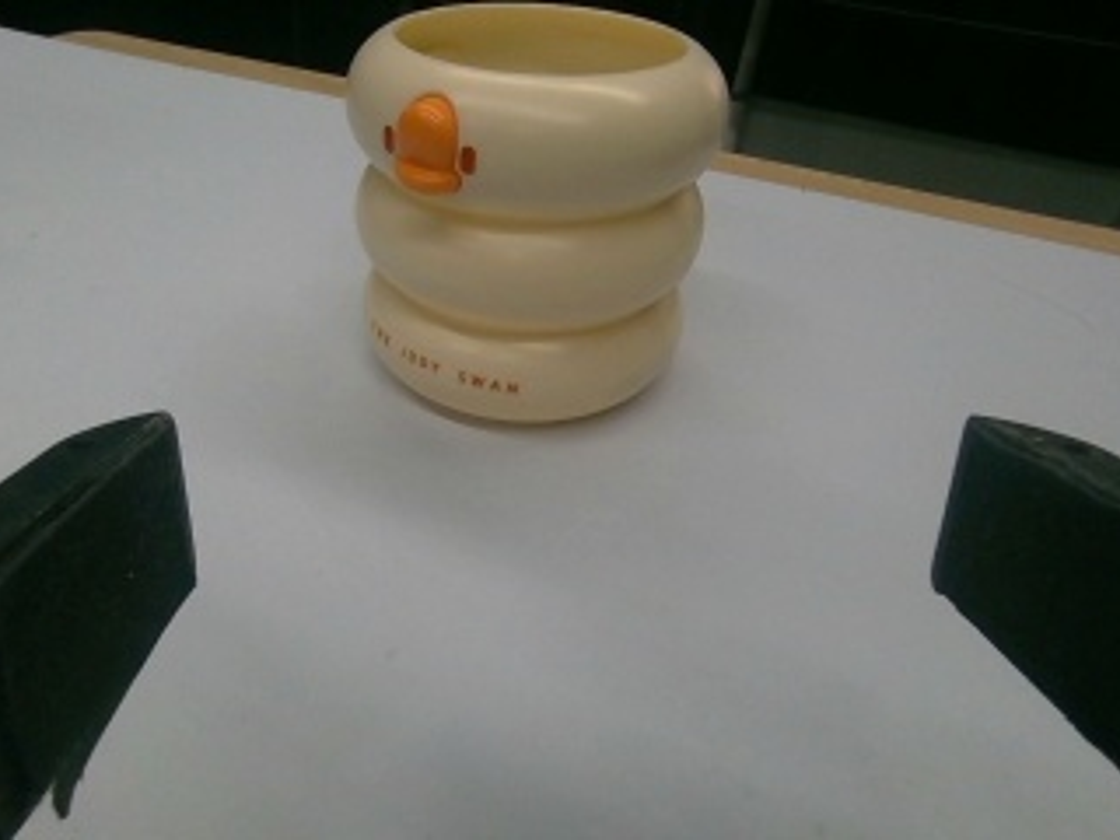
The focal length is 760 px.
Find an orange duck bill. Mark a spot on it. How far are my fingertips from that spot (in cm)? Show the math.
Where the fingertips would meet: at (559, 463), depth ≈ 11.2 cm
Orange duck bill: at (428, 145), depth ≈ 17.3 cm
Ahead = object depth - fingertip depth = 17.3 - 11.2 = 6.1 cm
Right of the fingertips ≈ -2.5 cm
Down from the fingertips ≈ -6.9 cm
Total distance = √(ahead² + right² + down²) = √(6.1² + (-2.5)² + (-6.9)²) = 9.5 cm
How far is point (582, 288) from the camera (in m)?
0.194
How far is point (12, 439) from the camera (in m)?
0.217
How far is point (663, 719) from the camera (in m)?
0.158
